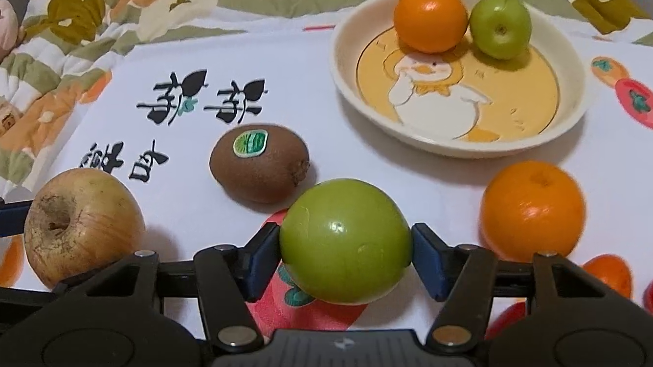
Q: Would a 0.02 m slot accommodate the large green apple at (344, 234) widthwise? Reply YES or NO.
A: NO.
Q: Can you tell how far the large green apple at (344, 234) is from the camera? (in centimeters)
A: Roughly 12.0 cm from the viewpoint.
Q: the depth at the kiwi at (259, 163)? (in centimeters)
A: Looks like 20.1 cm.
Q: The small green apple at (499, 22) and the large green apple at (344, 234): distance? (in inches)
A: About 8.6 in.
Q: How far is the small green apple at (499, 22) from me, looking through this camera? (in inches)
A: Close to 10.0 in.
